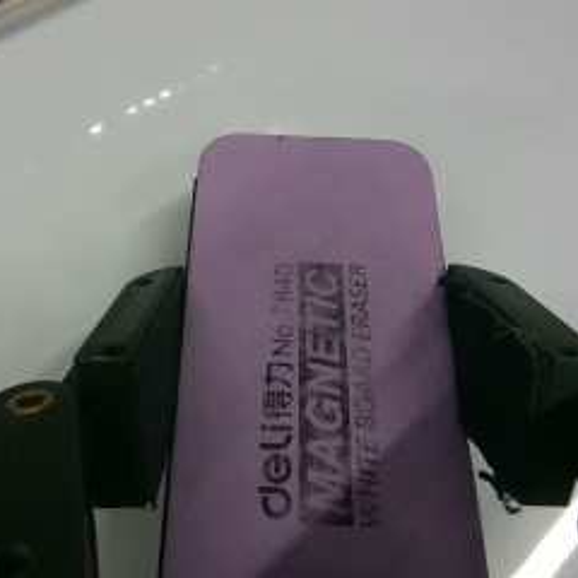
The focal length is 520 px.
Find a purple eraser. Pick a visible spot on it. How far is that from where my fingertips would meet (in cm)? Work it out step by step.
Where the fingertips would meet: pixel (312, 319), depth ≈ 11.2 cm
Purple eraser: pixel (323, 478), depth ≈ 7.6 cm
Ahead = object depth − fingertip depth = 7.6 − 11.2 = -3.6 cm
Right of the fingertips ≈ -0.2 cm
Down from the fingertips ≈ 2.1 cm
Total distance = √(ahead² + right² + down²) = √((-3.6)² + (-0.2)² + 2.1²) = 4.2 cm
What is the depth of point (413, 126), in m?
0.154
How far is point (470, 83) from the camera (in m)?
0.162
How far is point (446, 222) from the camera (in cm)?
14.0
